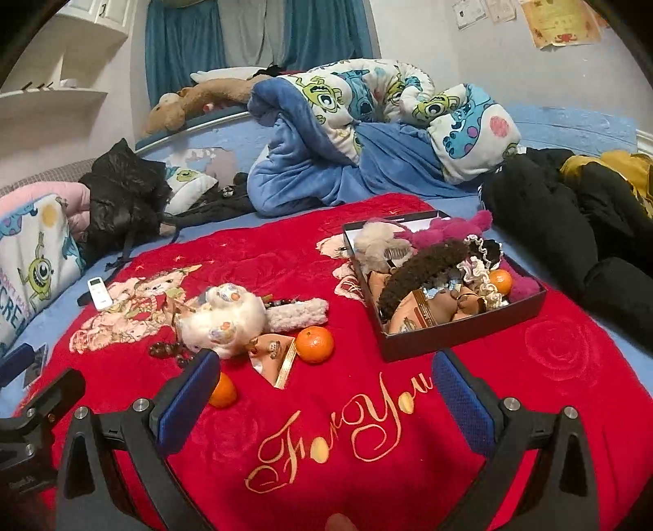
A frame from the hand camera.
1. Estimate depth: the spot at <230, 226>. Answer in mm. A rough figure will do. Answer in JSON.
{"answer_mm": 832}
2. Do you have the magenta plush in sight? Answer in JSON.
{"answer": true}
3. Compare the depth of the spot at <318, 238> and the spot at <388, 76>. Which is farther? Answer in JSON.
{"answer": "spot at <388, 76>"}
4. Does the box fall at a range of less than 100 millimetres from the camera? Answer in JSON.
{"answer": false}
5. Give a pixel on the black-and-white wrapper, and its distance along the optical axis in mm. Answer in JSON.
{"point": null, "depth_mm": null}
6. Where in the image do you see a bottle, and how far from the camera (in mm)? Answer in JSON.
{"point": null, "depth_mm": null}
